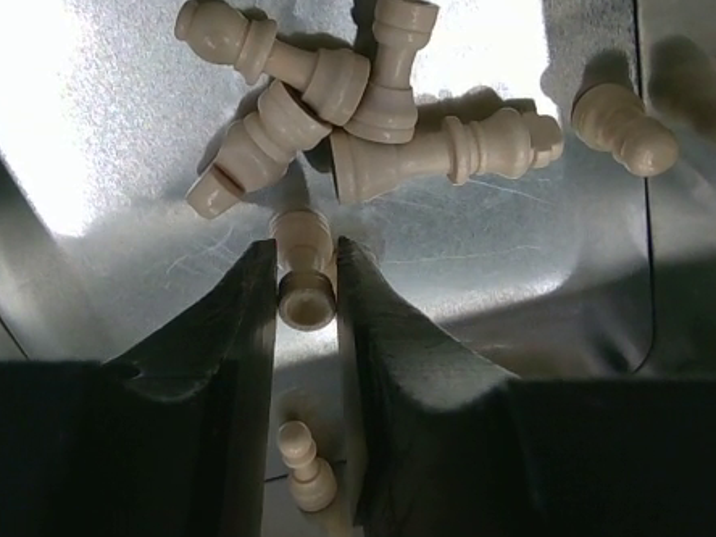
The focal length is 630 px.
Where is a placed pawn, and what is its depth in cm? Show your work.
Position in the image: (329, 78)
Endpoints: (180, 9), (361, 96)
Size in the image = √((361 − 180)² + (96 − 9)²) = 201 px
Physical size ≈ 4.3 cm
Depth = focal length × physical size / size in the image = 630 × 4.3 / 201 = 13.5 cm
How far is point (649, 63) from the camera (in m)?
0.15
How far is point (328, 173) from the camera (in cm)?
16.4
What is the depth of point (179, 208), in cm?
16.6
